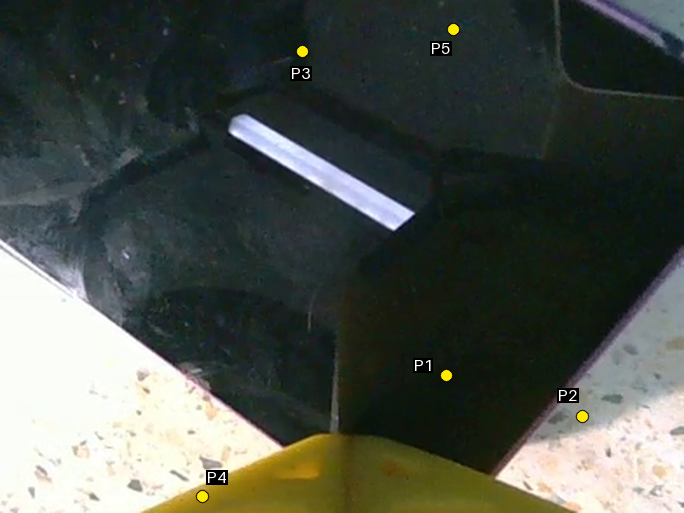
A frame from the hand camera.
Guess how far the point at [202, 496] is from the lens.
7.4 cm
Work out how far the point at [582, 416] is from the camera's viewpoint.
10.0 cm
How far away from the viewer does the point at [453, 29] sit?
8.2 cm
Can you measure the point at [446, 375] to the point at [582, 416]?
2.2 cm
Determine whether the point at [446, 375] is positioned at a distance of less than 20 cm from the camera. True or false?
true
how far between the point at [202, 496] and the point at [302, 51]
5.5 cm
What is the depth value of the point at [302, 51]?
8.7 cm
